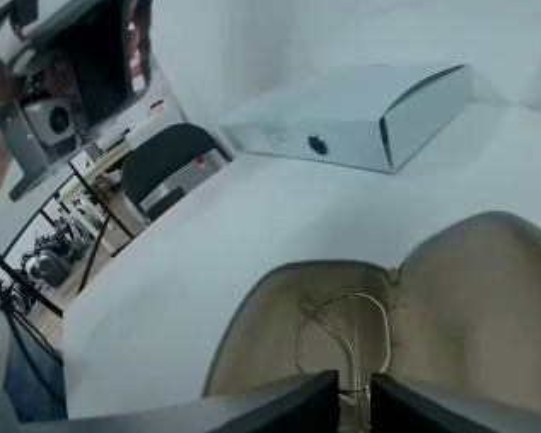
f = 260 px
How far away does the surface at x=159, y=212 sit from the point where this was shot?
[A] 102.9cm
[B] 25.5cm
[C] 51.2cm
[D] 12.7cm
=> A
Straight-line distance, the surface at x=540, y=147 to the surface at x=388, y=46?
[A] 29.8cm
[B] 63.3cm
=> A
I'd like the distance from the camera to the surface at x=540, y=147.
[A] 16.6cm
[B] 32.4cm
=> A
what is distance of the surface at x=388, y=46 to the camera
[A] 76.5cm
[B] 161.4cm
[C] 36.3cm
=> C
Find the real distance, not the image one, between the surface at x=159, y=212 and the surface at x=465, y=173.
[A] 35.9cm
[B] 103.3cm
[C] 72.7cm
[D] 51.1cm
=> B
